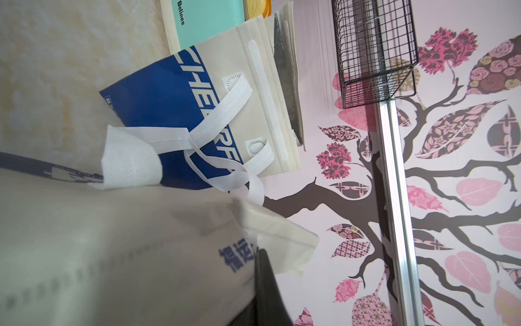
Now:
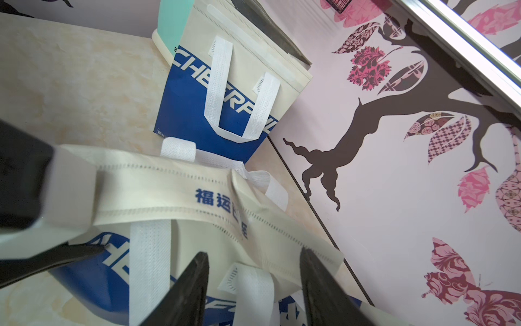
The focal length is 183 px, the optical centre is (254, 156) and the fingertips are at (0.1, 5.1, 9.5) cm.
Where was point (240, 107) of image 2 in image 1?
[223, 147]
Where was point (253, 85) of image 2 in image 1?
[248, 139]
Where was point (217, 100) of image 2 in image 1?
[206, 137]
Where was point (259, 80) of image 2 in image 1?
[256, 139]
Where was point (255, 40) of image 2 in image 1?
[275, 105]
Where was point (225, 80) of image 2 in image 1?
[226, 123]
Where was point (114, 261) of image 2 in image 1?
out of view
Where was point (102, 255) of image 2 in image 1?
out of view
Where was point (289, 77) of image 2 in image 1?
[283, 156]
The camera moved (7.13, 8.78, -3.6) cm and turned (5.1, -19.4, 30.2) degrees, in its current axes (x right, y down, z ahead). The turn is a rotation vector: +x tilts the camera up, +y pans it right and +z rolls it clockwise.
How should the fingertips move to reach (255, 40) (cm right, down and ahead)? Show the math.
Same point in image 1: (275, 105)
Lens distortion: small, but non-square pixels can throw off triangulation
Depth by eye: about 26.1 cm
Right of the camera: about 0.3 cm
Down from the camera: about -15.4 cm
Offset = (right, down, depth) - fingertips = (0.3, -15.4, 26.1) - (0.1, 5.1, 9.5) = (0.2, -20.5, 16.6) cm
Is that point where the fingertips would close? no
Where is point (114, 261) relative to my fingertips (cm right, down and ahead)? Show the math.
Same point in image 1: out of view, so can't triangulate
Depth by eye: about 16.8 cm
Right of the camera: about -12.9 cm
Down from the camera: about 9.0 cm
Offset = (right, down, depth) - fingertips = (-12.9, 9.0, 16.8) - (0.1, 5.1, 9.5) = (-13.0, 3.9, 7.3) cm
Is that point where the fingertips would close? no
